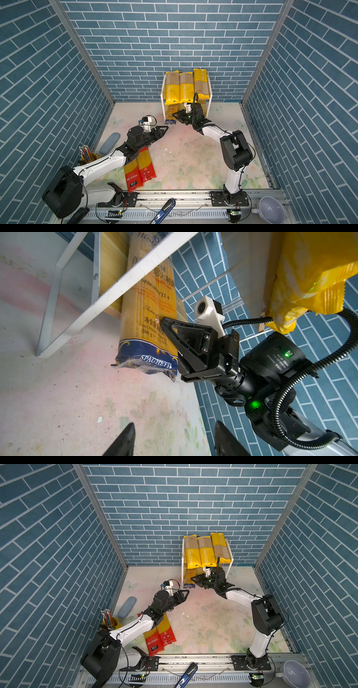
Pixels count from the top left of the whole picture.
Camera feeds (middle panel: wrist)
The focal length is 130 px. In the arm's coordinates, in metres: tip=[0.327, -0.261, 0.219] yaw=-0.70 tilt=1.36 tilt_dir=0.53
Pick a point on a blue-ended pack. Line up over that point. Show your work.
Blue-ended pack: at (147, 313)
Going straight down, the gripper lands at: (48, 449)
Offset right in the image ≈ -0.036 m (measured in the arm's xy plane; from this camera angle, the point appears right of the landing spot)
Offset up in the image ≈ 0.105 m
Image right, in the arm's axes = (cos(yaw), sin(yaw)) = (cos(-0.70), sin(-0.70)) = (0.765, -0.644)
Image up, in the arm's axes = (-sin(yaw), cos(yaw)) = (0.644, 0.765)
Move = offset right × image right + offset up × image up = -0.036 × (0.765, -0.644) + 0.105 × (0.644, 0.765) = (0.040, 0.104) m
Target = tip + move = (0.327, -0.261) + (0.040, 0.104) = (0.367, -0.157) m
Distance to move = √(0.040² + 0.104²) = 0.111 m
Lined up already (within 0.02 m)? 0.111 ≥ 0.02, so no
